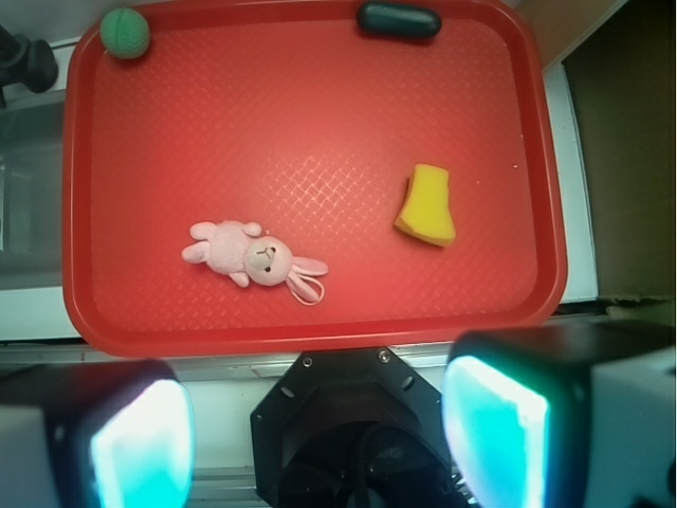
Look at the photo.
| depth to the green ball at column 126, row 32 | 278 mm |
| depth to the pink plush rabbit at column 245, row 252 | 274 mm |
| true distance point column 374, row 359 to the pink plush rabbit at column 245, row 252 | 131 mm |
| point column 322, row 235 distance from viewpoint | 295 mm |
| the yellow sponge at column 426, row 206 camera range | 282 mm |
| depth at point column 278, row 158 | 300 mm |
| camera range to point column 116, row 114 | 299 mm |
